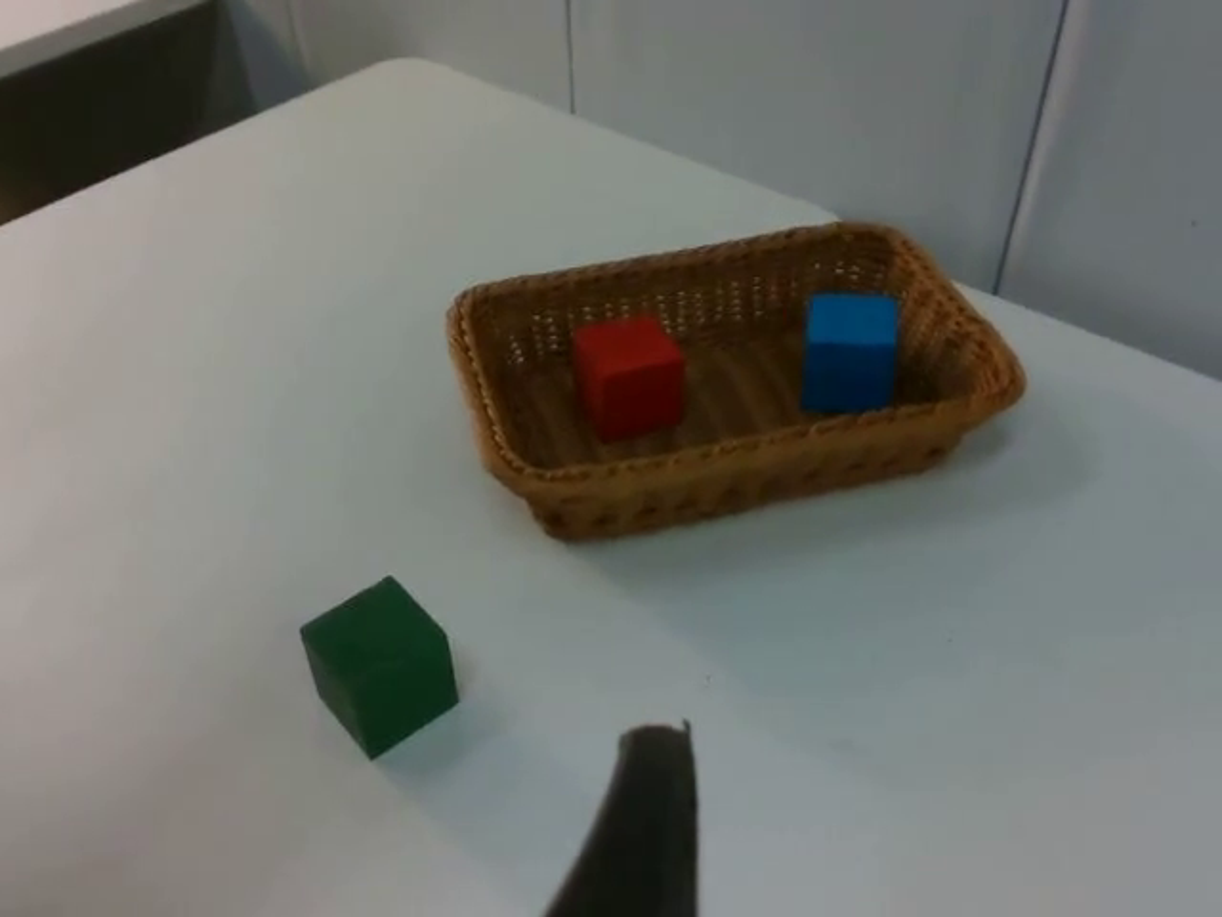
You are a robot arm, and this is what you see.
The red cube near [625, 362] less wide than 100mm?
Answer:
yes
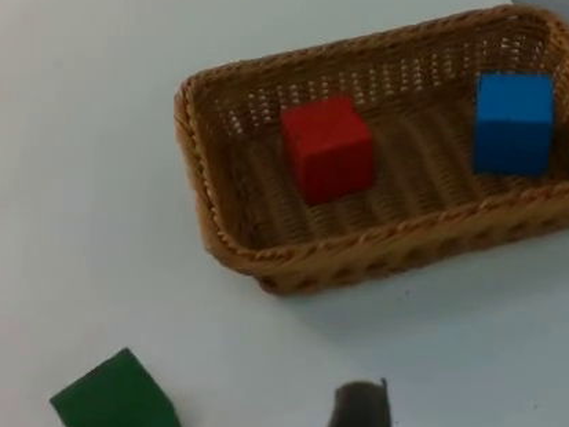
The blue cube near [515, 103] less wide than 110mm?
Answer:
yes
